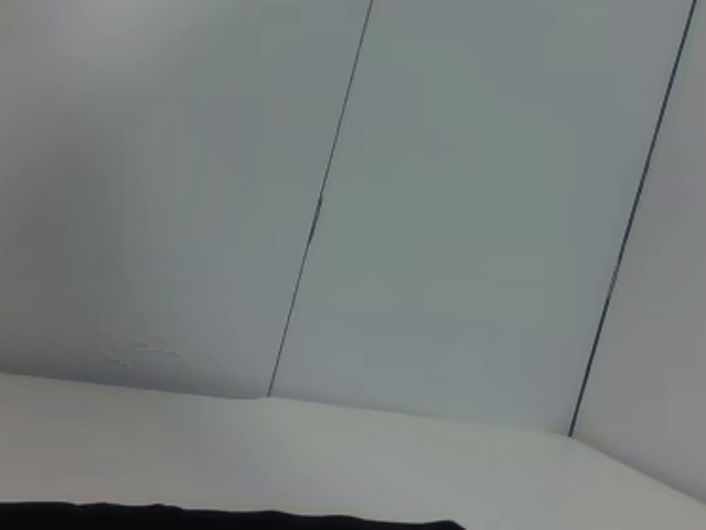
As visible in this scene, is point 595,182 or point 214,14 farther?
point 595,182

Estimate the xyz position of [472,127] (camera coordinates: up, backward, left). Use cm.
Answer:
(14.1, -118.5, -12.2)

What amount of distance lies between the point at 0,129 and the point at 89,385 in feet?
0.767

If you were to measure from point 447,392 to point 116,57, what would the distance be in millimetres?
514

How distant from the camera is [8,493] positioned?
68.7 centimetres

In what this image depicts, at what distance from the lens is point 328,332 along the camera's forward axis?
1.141 meters

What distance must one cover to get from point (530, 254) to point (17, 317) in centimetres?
56.4

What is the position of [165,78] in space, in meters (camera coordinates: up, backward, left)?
(0.163, -0.992, 0.163)

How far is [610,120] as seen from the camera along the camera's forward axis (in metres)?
1.283

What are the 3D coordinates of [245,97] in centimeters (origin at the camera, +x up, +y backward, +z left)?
(15.2, -103.8, 9.8)

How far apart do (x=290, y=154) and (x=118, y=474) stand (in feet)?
1.315

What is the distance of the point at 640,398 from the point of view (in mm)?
1283

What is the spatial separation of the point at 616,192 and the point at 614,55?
0.499 ft

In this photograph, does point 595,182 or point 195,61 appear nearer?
point 195,61

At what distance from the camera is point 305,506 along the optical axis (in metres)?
0.820

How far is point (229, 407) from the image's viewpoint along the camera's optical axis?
104.8cm

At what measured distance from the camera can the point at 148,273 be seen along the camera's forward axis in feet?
3.350

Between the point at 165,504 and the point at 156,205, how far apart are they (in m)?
0.342

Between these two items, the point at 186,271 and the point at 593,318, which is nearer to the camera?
the point at 186,271

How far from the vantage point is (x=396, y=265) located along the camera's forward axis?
116.9 cm

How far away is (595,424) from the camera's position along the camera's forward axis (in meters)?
1.321
